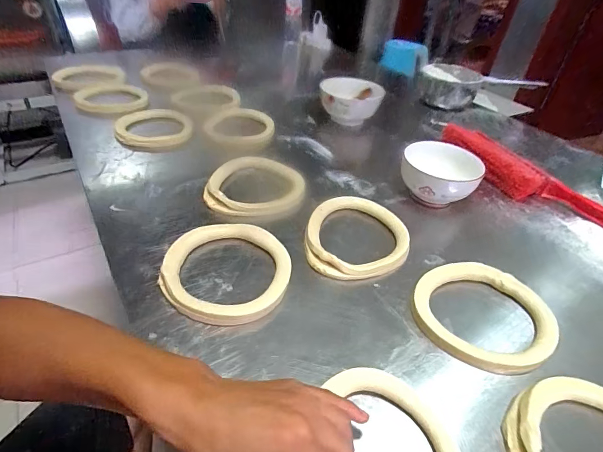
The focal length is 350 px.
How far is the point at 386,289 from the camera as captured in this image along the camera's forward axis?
46.7cm

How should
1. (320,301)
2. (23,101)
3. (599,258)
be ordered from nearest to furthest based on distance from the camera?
(320,301) < (599,258) < (23,101)

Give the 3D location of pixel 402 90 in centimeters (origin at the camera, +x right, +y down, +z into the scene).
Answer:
(31.5, -42.2, 109.9)

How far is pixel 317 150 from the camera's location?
2.512ft

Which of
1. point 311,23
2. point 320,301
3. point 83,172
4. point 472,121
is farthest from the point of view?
point 311,23

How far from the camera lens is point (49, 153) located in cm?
222.0

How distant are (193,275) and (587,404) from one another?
0.46 m

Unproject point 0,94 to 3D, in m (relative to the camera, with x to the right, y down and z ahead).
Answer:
(-1.640, -0.719, 1.922)

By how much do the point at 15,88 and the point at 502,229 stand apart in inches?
95.57

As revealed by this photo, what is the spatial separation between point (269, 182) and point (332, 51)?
1.16 m

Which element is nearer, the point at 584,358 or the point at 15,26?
the point at 584,358

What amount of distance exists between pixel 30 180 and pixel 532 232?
8.044 ft

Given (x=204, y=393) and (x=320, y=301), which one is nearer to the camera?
(x=204, y=393)

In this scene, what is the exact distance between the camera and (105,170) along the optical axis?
0.66m

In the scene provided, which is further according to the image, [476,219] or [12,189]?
[12,189]

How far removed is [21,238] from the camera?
5.876ft

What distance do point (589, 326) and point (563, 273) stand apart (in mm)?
93

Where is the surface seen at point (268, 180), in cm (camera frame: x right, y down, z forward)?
(-6.1, -8.4, 65.3)

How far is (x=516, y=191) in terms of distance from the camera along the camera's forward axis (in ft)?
2.13

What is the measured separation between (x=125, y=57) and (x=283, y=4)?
72.0 cm

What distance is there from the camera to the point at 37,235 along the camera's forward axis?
1.81 meters

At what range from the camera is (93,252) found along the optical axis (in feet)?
5.80

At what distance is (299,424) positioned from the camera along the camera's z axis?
0.24 m
